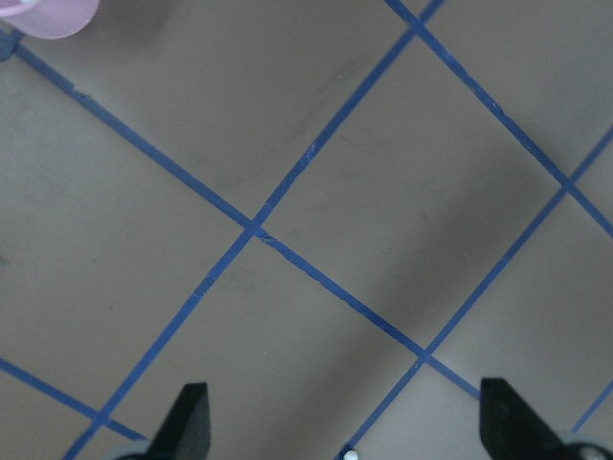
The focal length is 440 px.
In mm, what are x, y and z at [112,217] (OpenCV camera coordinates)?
(-178, -9, 394)

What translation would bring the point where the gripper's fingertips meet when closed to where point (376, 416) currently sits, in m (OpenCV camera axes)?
(0.061, 0.150, 0.331)

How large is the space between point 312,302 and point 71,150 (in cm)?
25.9

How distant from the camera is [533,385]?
521 mm

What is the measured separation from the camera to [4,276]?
0.388m

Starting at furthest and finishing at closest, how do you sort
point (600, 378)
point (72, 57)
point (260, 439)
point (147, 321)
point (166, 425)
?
1. point (600, 378)
2. point (260, 439)
3. point (147, 321)
4. point (72, 57)
5. point (166, 425)

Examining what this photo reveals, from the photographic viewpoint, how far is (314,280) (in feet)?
1.449

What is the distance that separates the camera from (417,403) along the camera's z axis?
49.6 cm

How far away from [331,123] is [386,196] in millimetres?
90

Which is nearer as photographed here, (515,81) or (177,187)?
(177,187)

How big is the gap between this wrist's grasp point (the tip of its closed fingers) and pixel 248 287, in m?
0.281

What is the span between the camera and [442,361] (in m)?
0.490

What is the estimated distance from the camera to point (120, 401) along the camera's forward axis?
43.2 centimetres

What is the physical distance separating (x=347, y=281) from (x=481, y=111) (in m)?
0.213

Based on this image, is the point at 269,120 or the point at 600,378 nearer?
the point at 269,120

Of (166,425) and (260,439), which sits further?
(260,439)

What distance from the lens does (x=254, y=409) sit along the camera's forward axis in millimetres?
461

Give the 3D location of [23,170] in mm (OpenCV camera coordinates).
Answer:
(-244, -48, 373)

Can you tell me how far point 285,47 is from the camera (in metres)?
0.389

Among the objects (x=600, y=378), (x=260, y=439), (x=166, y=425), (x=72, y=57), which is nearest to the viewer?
(x=166, y=425)

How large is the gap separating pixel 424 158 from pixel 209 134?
8.13 inches

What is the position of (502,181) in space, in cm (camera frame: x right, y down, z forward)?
(19.5, -4.7, 45.5)

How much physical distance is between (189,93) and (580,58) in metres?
0.383

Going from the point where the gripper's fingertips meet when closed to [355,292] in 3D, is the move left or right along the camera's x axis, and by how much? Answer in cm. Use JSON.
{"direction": "right", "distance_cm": 3.4}

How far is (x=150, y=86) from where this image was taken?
376 mm

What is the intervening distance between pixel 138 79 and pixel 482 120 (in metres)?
0.321

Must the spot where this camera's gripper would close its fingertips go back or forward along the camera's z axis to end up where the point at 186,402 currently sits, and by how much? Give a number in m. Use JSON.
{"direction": "back", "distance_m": 0.030}
